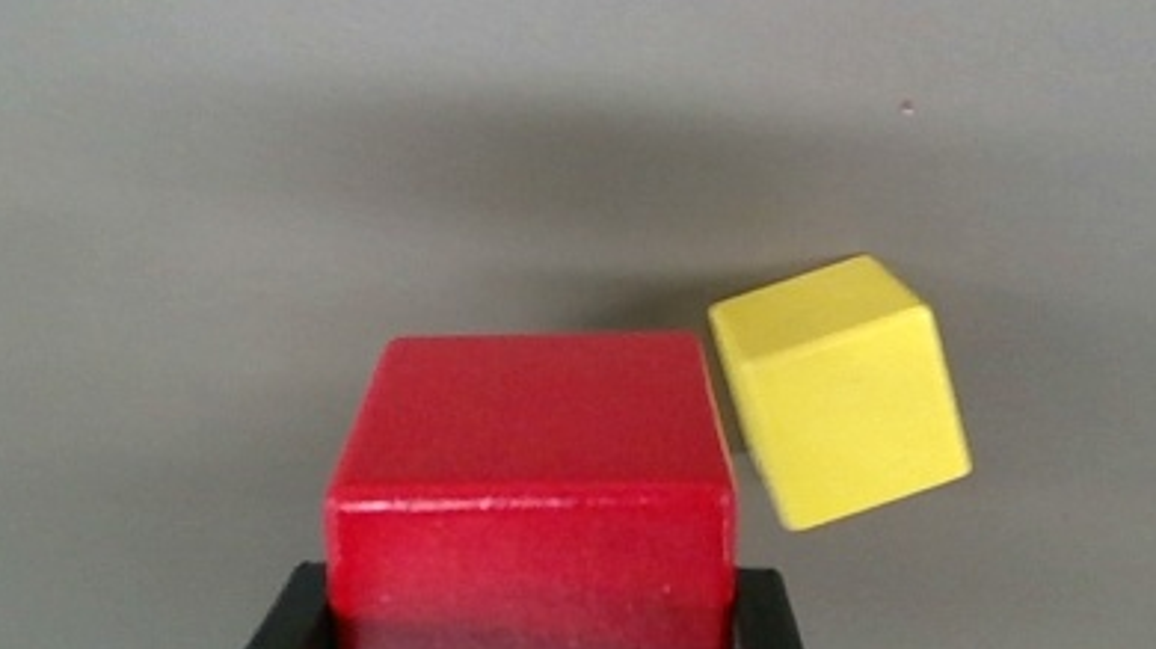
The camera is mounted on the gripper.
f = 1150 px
camera depth of the yellow cube (cm):
28.3
width of the yellow cube in scene (cm):
5.3
camera range to the red block at pixel <529, 514> (cm):
14.0
